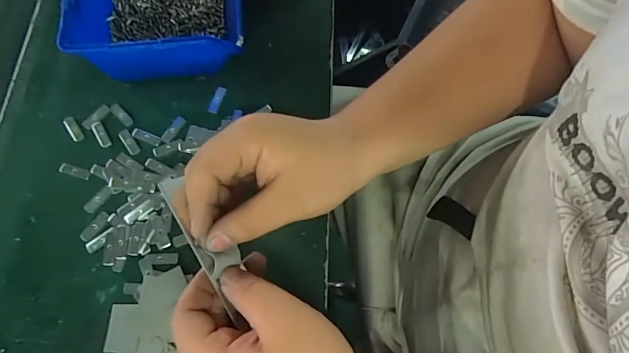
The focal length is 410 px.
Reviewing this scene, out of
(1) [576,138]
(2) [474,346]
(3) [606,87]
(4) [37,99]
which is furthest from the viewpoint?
(4) [37,99]

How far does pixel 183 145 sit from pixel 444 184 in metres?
0.256

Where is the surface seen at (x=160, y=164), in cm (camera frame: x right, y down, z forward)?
(-12.4, -1.0, 32.9)

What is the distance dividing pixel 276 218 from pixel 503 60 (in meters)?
0.205

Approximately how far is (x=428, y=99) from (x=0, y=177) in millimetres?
344

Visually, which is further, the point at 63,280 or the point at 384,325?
the point at 384,325

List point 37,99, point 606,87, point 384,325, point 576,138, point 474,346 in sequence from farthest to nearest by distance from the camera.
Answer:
point 384,325, point 37,99, point 474,346, point 576,138, point 606,87

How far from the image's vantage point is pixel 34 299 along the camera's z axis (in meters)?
0.295

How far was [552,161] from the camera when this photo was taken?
0.800 ft

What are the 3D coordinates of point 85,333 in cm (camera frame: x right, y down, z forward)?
(-16.0, 11.0, 28.6)

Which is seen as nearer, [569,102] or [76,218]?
[569,102]

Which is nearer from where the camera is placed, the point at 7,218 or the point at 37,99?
the point at 7,218

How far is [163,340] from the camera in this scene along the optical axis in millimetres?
282

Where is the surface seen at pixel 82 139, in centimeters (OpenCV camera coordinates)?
(-19.3, -3.1, 33.9)

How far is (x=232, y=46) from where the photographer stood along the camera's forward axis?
31.5 centimetres

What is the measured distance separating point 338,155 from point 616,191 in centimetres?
14.9

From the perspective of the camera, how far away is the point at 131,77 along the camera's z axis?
35.0cm

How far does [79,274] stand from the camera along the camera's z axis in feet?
0.985

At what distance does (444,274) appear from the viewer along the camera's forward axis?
327mm

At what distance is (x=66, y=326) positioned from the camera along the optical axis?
0.945 feet

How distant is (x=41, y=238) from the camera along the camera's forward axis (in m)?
0.311

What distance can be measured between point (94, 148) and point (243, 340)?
0.704ft

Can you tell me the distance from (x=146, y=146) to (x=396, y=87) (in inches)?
8.15
